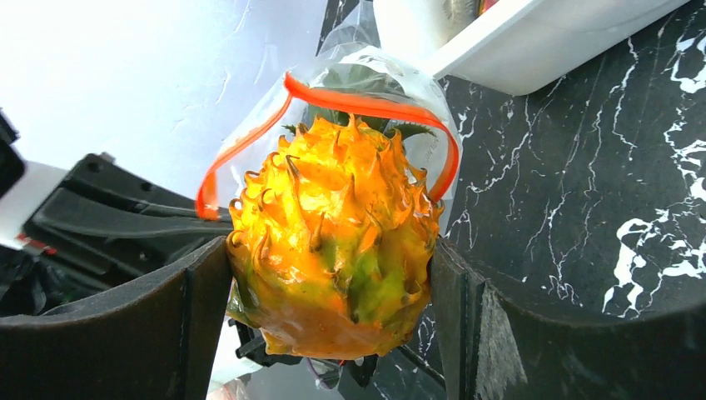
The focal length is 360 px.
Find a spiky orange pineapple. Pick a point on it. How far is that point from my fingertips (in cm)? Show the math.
Where the fingertips would meet: pixel (333, 245), depth ~ 14.9 cm
Spiky orange pineapple: pixel (331, 239), depth ~ 12.0 cm
Forward = object depth - fingertip depth = 12.0 - 14.9 = -2.9 cm
Right of the fingertips ~ 0.1 cm
Down from the fingertips ~ -0.5 cm
Distance = sqrt(forward**2 + right**2 + down**2) = sqrt((-2.9)**2 + 0.1**2 + (-0.5)**2) = 2.9 cm
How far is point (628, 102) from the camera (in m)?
0.276
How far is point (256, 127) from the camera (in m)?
0.178
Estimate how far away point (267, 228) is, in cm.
12.5
